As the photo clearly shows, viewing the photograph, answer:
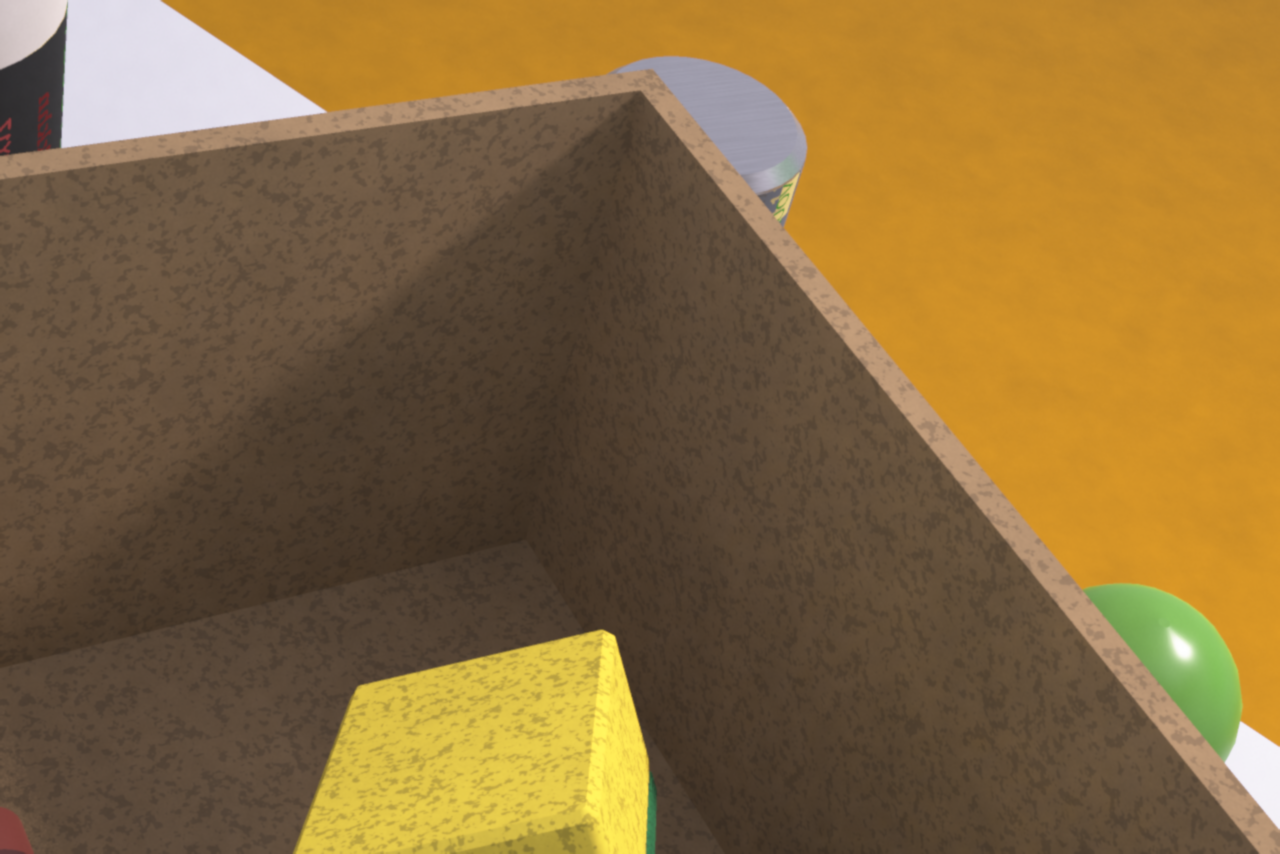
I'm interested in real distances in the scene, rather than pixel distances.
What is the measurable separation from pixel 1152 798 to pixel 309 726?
252 millimetres

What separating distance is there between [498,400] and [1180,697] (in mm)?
205

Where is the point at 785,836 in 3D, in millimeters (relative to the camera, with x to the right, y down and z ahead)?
(38, 106, 578)

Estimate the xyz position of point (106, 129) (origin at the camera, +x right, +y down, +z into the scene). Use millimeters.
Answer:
(-188, -105, 786)

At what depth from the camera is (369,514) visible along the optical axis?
63.3 centimetres

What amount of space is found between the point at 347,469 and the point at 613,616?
3.45 inches

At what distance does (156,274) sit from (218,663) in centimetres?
13.4

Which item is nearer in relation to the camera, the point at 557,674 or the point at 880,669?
the point at 557,674

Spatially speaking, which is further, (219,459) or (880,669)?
(219,459)

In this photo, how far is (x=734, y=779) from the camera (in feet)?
1.952

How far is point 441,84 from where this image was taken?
238.3cm

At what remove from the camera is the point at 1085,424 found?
219.4 centimetres

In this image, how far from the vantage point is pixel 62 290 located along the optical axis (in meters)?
0.520

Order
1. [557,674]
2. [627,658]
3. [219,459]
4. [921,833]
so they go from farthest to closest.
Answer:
1. [627,658]
2. [219,459]
3. [921,833]
4. [557,674]

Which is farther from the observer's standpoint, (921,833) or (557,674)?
(921,833)

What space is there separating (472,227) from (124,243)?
0.309ft

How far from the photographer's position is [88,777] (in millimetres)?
582

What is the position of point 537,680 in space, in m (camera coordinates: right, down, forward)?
(-0.021, 0.053, 0.463)

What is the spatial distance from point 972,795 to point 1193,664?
136 mm

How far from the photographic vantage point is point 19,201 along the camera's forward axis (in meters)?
0.496

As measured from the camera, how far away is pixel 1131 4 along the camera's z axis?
9.292 ft

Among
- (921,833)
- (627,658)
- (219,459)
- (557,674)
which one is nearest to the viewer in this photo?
(557,674)

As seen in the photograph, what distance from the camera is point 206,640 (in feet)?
2.046
